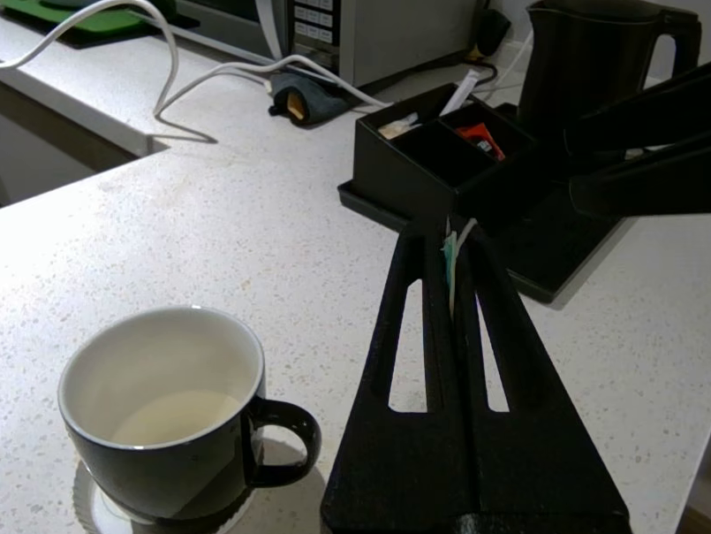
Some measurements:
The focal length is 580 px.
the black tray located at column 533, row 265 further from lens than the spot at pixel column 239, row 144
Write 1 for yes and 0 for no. 0
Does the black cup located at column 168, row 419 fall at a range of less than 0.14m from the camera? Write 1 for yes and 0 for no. 0
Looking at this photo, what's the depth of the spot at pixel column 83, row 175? about 88.0cm
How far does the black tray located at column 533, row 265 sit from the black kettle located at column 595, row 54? about 22.7cm
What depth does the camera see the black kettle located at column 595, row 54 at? about 54.7cm
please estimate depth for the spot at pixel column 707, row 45 about 79.6cm
